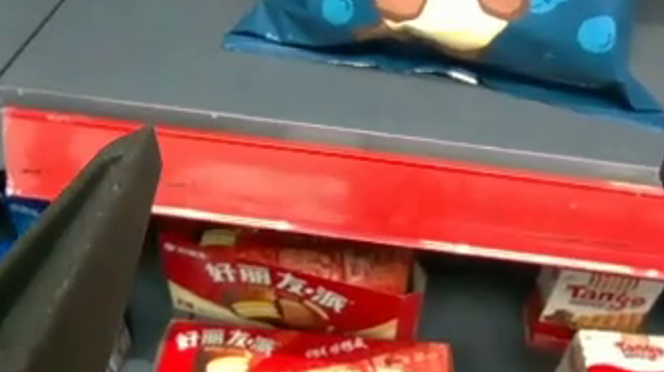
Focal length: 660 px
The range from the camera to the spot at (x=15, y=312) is 3.3 inches.
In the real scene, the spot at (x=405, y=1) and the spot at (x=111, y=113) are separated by 5.4 inches, point to point.
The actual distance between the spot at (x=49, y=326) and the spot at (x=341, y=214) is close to 8.7 inches.
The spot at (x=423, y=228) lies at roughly 11.8 inches from the camera.
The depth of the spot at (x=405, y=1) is 11.4 inches.
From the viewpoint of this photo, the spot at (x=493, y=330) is 27.1 inches away.
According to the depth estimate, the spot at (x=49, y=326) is 3.2 inches from the camera.
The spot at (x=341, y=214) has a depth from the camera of 11.8 inches.
